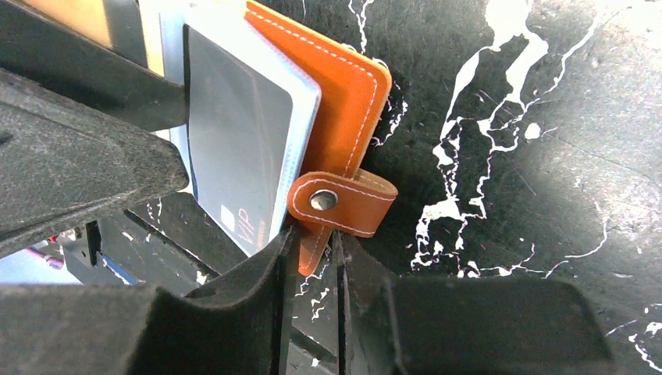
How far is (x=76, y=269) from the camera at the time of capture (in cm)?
32.7

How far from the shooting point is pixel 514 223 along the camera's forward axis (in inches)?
4.55

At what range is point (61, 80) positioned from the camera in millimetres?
117

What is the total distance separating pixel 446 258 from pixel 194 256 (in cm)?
16.3

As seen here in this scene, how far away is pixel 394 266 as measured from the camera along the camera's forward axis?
146 millimetres

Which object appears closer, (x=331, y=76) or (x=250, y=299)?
(x=250, y=299)

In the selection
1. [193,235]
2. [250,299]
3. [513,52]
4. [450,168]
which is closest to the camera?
[250,299]

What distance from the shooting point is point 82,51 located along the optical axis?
0.116m

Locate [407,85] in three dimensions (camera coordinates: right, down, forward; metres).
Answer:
(0.026, -0.036, 0.117)

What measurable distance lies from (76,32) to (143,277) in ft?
0.658

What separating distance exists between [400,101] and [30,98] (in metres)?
0.101

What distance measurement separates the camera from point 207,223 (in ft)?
0.653

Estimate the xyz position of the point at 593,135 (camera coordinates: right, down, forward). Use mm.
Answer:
(76, -16, 97)

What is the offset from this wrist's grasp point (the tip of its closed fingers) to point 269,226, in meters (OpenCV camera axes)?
(-0.017, -0.003, -0.015)

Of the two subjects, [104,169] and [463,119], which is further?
[463,119]

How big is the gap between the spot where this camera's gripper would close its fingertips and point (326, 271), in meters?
0.028

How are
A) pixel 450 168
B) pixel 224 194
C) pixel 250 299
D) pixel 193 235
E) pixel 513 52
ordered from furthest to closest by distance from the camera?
pixel 193 235 > pixel 224 194 > pixel 450 168 > pixel 513 52 > pixel 250 299

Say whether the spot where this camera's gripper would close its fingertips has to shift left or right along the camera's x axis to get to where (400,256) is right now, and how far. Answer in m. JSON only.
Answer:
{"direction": "right", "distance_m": 0.037}

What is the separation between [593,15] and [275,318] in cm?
12.1

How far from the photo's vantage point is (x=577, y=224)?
0.107 meters

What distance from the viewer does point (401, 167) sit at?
0.129 m

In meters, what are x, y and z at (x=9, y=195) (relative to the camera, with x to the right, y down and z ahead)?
(-0.069, 0.001, 0.071)

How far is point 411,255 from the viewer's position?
0.140 meters

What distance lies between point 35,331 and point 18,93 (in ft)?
0.196

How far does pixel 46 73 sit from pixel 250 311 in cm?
11.3

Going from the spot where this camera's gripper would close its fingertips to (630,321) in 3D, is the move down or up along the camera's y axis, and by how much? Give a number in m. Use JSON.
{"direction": "down", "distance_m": 0.025}
